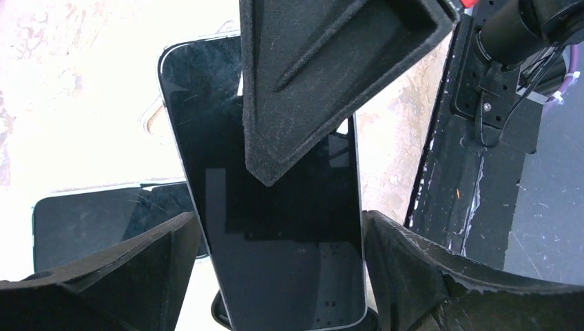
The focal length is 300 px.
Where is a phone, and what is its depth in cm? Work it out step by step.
Position in the image: (282, 234)
Edge pixels: (195, 205), (356, 158)
Apparent size = sqrt((356 - 195)^2 + (205 - 158)^2) = 168 px
Actual size: about 6.9 cm
Distance = focal length * actual size / apparent size = 300 * 6.9 / 168 = 12.3 cm
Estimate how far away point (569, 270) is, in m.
0.321
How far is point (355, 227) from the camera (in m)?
0.130
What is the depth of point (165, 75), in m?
0.105
